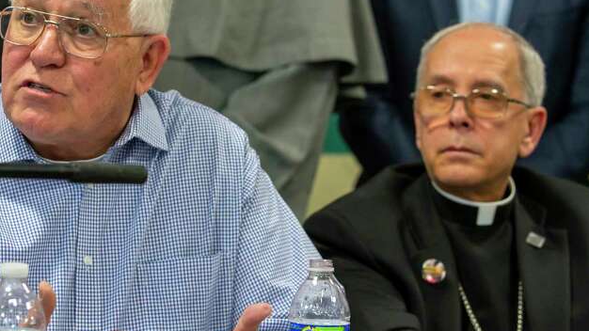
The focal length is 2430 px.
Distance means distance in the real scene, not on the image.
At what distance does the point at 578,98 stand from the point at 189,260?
3.45 meters

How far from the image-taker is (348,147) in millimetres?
9248

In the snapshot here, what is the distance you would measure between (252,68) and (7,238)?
2770 millimetres

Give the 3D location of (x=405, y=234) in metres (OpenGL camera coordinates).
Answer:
(0.31, -0.20, -6.85)

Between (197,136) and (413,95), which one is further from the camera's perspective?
(413,95)

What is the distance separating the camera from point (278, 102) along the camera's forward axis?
776cm

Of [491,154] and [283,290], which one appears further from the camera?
[491,154]

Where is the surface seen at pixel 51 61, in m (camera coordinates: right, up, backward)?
(-0.53, 0.23, -5.26)

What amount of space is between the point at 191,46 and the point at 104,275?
2.48 meters

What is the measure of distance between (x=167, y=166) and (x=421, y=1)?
10.9ft

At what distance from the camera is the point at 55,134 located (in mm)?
5290

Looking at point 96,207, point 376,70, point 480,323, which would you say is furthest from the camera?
point 376,70

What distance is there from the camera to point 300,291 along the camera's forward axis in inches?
204

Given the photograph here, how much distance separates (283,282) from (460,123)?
1574mm

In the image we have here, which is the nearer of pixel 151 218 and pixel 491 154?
pixel 151 218

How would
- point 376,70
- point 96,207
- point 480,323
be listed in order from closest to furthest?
point 96,207, point 480,323, point 376,70

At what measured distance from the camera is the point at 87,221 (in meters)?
5.31

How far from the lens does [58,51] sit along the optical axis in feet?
17.3

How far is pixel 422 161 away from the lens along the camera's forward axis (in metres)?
7.87

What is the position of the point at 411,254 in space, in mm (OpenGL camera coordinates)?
(326, -248, -6758)

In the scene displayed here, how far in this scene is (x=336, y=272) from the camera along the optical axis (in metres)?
6.57

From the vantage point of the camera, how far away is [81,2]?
5.38m

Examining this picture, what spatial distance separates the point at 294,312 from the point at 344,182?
16.4 feet
